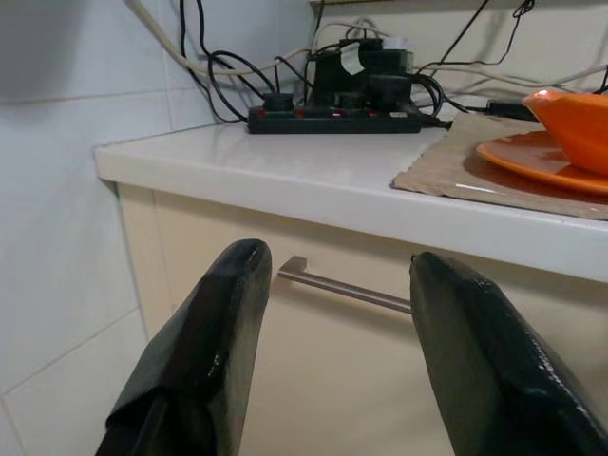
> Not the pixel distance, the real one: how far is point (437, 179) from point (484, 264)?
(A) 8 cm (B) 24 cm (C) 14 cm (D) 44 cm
(A)
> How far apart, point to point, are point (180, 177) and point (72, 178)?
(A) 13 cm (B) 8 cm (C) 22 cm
(A)
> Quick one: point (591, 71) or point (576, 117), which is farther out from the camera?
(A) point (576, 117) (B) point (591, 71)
(B)
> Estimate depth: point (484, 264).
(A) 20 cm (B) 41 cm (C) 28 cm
(C)
